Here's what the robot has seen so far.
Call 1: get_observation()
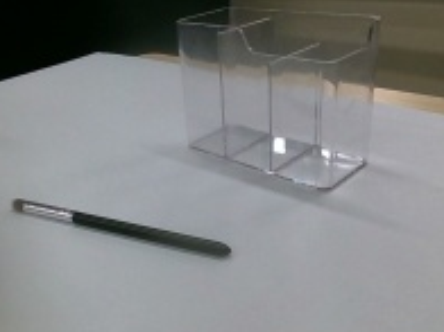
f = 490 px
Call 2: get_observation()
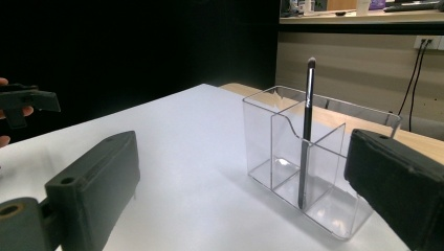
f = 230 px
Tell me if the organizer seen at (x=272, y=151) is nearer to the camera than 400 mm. Yes
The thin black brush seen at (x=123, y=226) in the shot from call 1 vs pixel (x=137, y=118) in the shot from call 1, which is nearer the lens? the thin black brush seen at (x=123, y=226) in the shot from call 1
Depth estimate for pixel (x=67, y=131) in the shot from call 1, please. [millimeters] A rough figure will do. About 438 mm from the camera.
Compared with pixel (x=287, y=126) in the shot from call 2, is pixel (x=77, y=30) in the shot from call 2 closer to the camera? No
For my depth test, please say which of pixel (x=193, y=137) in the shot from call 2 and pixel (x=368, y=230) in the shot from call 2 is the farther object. Pixel (x=193, y=137) in the shot from call 2 is the more distant one.
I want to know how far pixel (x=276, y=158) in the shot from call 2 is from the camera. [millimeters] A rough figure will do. It's 226 mm away.
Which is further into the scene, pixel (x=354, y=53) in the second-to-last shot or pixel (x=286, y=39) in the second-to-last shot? That would be pixel (x=286, y=39) in the second-to-last shot.
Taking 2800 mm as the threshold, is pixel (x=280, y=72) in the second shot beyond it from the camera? No
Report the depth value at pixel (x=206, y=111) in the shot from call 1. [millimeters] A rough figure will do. That's 361 mm.
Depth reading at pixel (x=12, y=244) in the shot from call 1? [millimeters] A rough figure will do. It's roughly 281 mm from the lens.
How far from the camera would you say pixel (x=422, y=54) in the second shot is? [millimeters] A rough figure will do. Close to 1042 mm.
